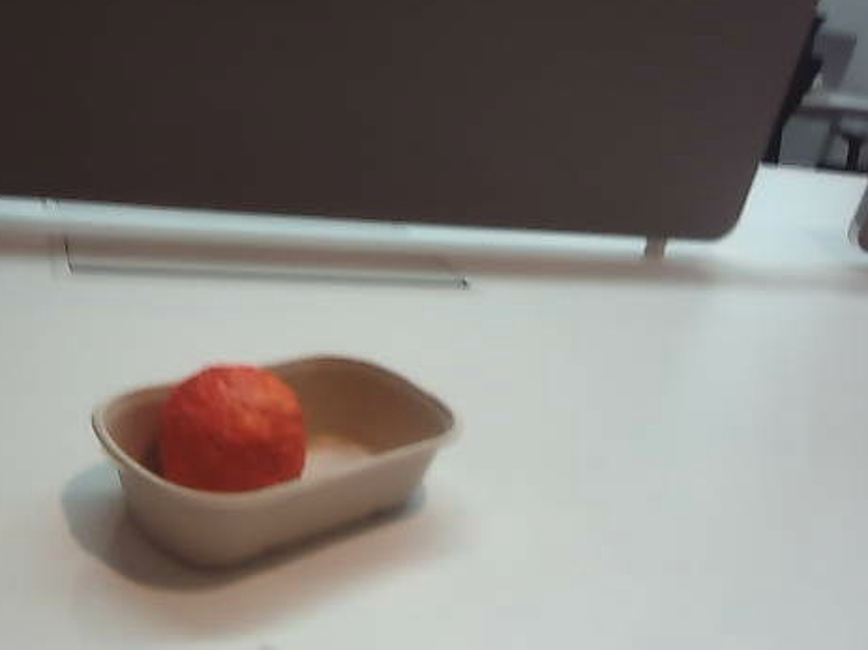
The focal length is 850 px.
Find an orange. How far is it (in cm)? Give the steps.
Position in the image: (233, 428)
Edge pixels: (160, 428), (304, 428)
Size in the image = 304 − 160 = 144 px
Real size ≈ 6.7 cm
Depth = focal length × real size ÷ size in the image = 850 × 6.7 ÷ 144 = 39.5 cm
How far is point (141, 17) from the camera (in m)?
0.742
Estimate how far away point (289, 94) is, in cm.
81.1
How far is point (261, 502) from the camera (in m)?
0.360
